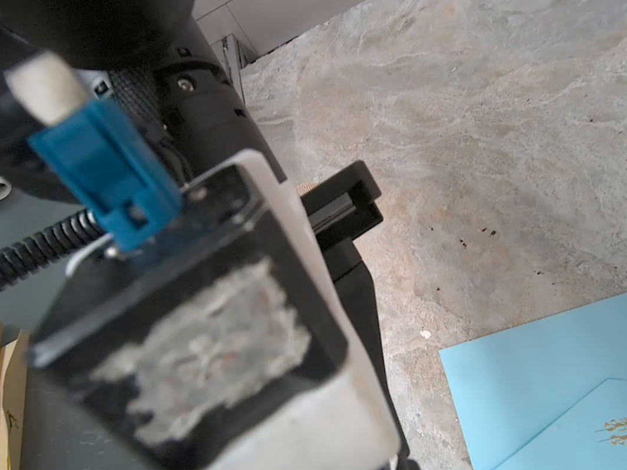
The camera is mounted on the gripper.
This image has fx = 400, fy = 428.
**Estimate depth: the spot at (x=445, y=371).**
around 0.315 m

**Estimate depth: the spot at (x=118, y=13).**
around 0.106 m

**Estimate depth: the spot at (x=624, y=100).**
around 0.340 m

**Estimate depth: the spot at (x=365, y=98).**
around 0.468 m

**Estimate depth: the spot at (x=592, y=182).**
around 0.324 m

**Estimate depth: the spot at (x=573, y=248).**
around 0.310 m

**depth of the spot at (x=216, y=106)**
around 0.147 m

